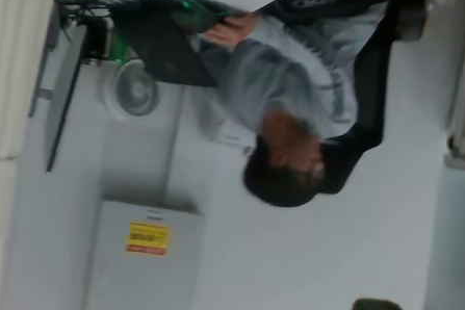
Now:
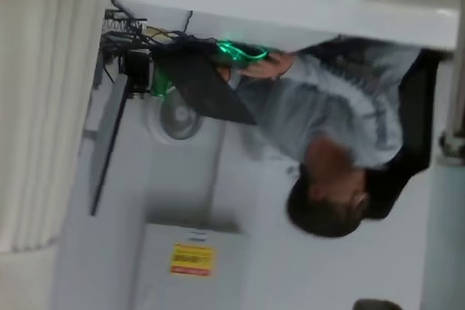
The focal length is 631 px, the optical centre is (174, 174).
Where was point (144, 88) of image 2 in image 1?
[101, 55]
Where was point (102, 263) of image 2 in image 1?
[55, 242]
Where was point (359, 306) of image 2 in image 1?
on the gripper
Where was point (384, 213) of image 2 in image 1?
[336, 188]
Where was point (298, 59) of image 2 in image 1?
[261, 21]
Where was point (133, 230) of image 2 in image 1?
[87, 208]
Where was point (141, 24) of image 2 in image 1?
out of view
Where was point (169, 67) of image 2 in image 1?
[128, 25]
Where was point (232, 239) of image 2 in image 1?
[188, 218]
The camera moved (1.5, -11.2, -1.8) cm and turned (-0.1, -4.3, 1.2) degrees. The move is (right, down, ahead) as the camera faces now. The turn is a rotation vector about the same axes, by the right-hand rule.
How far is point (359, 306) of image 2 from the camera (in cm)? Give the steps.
In image 1: it moves with the camera, so can't triangulate
Depth ≈ 12.2 cm
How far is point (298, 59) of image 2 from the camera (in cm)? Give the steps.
In image 1: (261, 21)
Lens distortion: small
With the camera's turn undone = (261, 21) rotated by (0.1, 4.3, -1.2) degrees = (307, 16)
Disparity in y = 16 − 59 = -43 px
Pixels from centre = 16 − 174 = -158 px
Depth = (focal length × move down − pixels from centre × move ahead) / disparity = (631 × (-11.2) − (-158) × (-1.8)) / (-43) = (-7067.2 − 284.4) / (-43) = -7351.6 / (-43) = 171.0 cm
